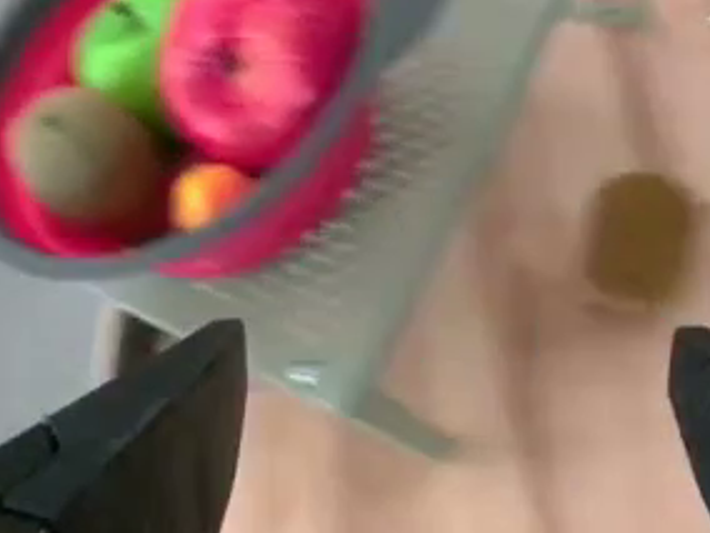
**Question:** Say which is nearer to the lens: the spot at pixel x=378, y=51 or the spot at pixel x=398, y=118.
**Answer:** spot at pixel x=378, y=51

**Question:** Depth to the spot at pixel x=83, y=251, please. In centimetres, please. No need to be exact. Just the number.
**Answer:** 32

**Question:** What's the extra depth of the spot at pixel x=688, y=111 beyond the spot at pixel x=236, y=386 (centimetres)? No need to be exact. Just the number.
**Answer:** 36

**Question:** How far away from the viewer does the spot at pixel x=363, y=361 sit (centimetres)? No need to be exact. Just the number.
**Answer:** 32

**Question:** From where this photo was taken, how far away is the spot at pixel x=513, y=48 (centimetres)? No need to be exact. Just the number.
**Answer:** 36

